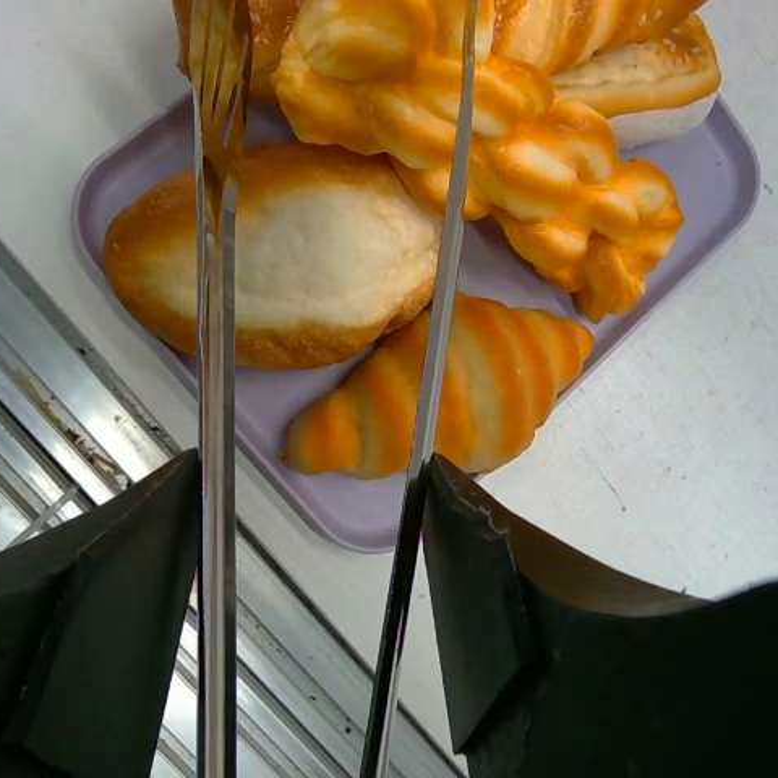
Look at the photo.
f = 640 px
After flipping this image so left swaps with right, is the croissant seen at (512, 357) on the right or left? -> Left.
Reading the camera's view from left to right, is the gripper reached after the croissant seen at (512, 357)? -> No.
